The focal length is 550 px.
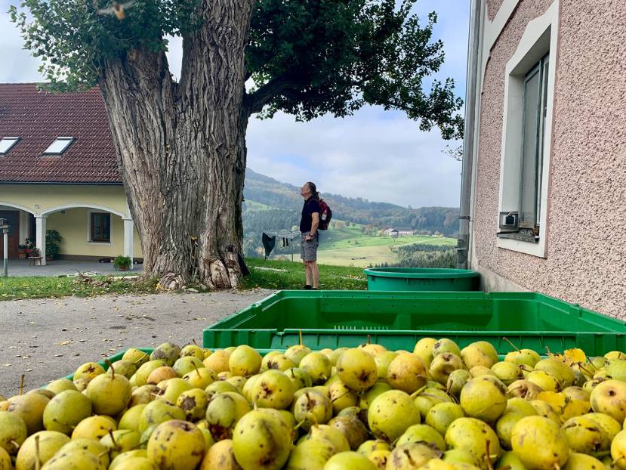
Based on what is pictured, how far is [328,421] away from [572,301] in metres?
3.27

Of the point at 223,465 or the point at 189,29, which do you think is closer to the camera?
the point at 223,465

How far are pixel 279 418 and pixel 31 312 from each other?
9.61 m

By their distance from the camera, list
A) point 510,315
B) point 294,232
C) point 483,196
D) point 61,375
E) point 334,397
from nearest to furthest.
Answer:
point 334,397
point 510,315
point 61,375
point 483,196
point 294,232

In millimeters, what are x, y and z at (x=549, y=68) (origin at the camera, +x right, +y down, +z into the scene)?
(2109, -1486, 4920)

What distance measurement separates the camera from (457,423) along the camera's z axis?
4.74ft

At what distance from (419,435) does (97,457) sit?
78 cm

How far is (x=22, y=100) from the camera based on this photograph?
26819 millimetres

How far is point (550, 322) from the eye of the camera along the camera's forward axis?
3552 mm

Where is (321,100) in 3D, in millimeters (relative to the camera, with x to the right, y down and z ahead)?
(242, -3913, 16094)

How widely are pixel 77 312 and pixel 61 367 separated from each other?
3.95m

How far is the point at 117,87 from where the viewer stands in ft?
38.8

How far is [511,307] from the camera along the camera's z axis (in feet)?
12.7

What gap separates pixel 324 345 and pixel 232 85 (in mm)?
10539

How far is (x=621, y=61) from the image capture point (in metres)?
3.45

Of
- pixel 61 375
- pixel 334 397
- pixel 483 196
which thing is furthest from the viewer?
pixel 483 196

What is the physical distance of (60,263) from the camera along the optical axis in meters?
23.3

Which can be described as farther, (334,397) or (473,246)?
(473,246)

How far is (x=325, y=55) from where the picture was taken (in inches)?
566

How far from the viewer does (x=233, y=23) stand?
38.9 feet

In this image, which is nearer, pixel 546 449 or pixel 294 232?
pixel 546 449

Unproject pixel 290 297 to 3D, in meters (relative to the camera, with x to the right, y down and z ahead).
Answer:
(-0.16, 0.43, 3.83)

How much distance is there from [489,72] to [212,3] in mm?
6555
